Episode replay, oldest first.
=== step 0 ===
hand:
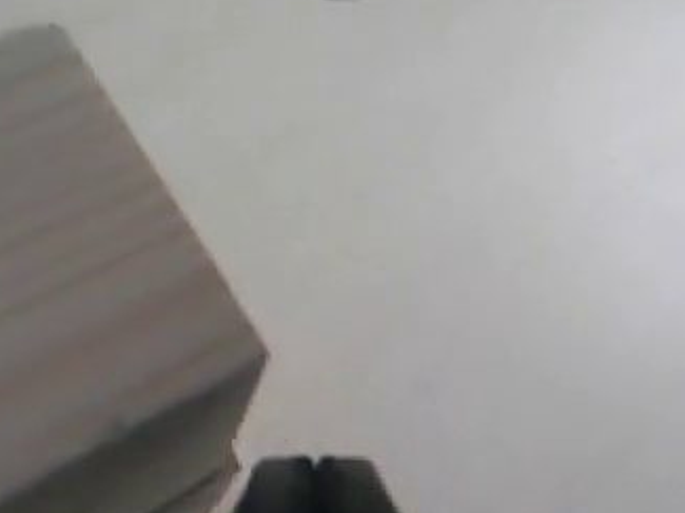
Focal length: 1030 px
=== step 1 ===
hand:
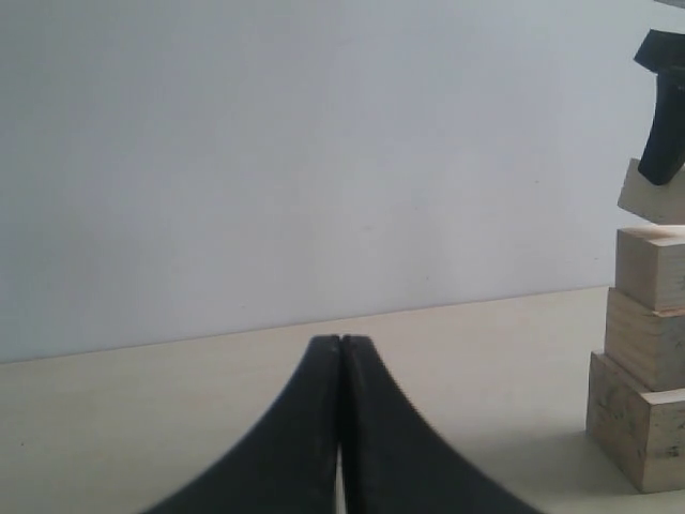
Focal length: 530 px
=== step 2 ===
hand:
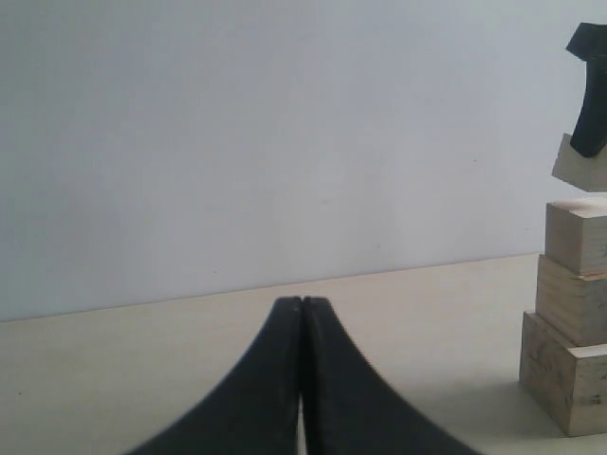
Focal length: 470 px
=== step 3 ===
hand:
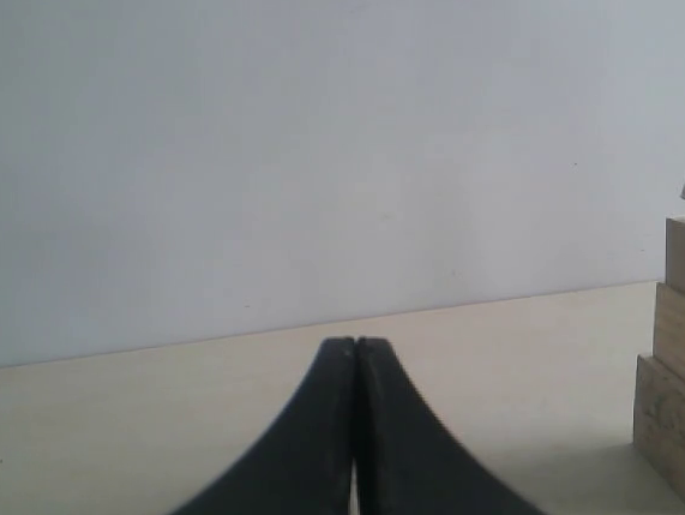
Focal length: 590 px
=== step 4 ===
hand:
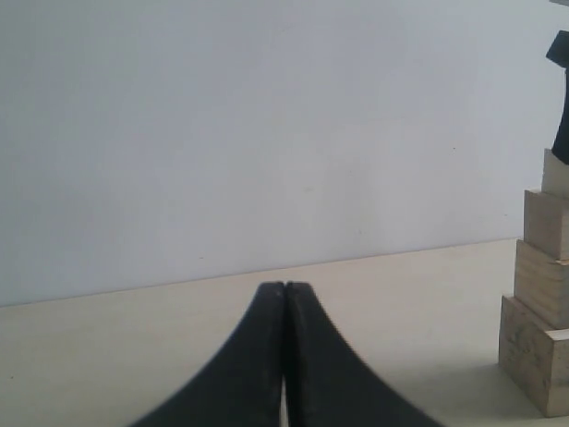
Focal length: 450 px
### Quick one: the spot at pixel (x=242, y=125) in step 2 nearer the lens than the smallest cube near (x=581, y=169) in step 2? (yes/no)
no

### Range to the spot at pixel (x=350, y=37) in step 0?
The spot at pixel (x=350, y=37) in step 0 has a depth from the camera of 372 millimetres.

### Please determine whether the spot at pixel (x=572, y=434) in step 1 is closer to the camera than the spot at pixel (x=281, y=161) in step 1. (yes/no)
yes

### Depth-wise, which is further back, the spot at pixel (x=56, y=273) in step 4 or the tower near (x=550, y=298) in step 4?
Of the pair the spot at pixel (x=56, y=273) in step 4 and the tower near (x=550, y=298) in step 4, the one farther out is the spot at pixel (x=56, y=273) in step 4.

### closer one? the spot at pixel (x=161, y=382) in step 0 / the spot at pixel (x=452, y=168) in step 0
The nearer to the camera, of the spot at pixel (x=161, y=382) in step 0 and the spot at pixel (x=452, y=168) in step 0, is the spot at pixel (x=161, y=382) in step 0.

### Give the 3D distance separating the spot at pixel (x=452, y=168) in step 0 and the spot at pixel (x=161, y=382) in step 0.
The distance of the spot at pixel (x=452, y=168) in step 0 from the spot at pixel (x=161, y=382) in step 0 is about 263 millimetres.

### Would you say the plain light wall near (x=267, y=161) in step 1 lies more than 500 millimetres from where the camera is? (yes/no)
yes

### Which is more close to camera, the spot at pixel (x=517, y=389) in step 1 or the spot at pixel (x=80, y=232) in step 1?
Between the spot at pixel (x=80, y=232) in step 1 and the spot at pixel (x=517, y=389) in step 1, the nearer to the camera turns out to be the spot at pixel (x=517, y=389) in step 1.

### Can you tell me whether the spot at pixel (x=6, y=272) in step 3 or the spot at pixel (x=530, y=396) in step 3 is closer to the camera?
Between the spot at pixel (x=530, y=396) in step 3 and the spot at pixel (x=6, y=272) in step 3, the nearer to the camera turns out to be the spot at pixel (x=530, y=396) in step 3.

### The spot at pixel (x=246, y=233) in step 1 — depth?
The spot at pixel (x=246, y=233) in step 1 has a depth from the camera of 686 millimetres.

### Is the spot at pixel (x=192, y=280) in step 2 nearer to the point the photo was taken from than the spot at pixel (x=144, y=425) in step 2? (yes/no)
no

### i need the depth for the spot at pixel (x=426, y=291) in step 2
The camera depth at the spot at pixel (x=426, y=291) in step 2 is 675 millimetres.

